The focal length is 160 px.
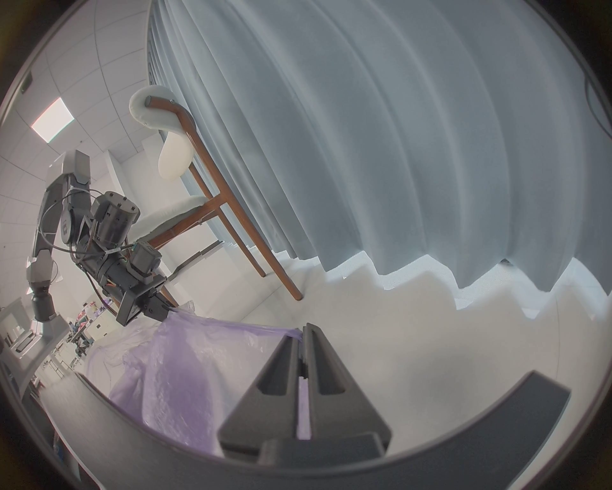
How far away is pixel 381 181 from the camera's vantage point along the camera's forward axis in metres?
0.303

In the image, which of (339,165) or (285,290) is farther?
(285,290)

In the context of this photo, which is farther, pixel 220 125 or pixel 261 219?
pixel 261 219

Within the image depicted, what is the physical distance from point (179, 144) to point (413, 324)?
85.2 cm

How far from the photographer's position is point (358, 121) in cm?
26.2

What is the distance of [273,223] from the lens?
0.671 meters

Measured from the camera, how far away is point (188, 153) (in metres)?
0.470

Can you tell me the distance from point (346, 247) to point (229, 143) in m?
0.589

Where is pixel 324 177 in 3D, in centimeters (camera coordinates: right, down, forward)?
(5.4, -19.3, 44.0)

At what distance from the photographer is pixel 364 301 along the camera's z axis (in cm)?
38.5

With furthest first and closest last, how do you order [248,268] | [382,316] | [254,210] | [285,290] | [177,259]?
[177,259], [248,268], [254,210], [285,290], [382,316]

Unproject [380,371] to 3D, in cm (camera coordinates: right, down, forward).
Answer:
(13.1, 21.5, 22.5)

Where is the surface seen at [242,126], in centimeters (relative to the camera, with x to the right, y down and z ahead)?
(-21.0, -40.4, 45.9)

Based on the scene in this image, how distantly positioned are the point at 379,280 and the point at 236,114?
0.695 metres

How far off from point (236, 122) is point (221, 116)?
0.307 ft

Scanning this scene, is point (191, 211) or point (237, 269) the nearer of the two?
point (191, 211)

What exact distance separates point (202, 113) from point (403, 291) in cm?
102.6

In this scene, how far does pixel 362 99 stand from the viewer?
0.796 ft

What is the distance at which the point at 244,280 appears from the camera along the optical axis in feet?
2.893

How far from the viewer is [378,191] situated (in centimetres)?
31.2

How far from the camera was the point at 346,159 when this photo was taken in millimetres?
291

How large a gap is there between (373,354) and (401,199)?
317mm

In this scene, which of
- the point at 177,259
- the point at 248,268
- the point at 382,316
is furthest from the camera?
the point at 177,259
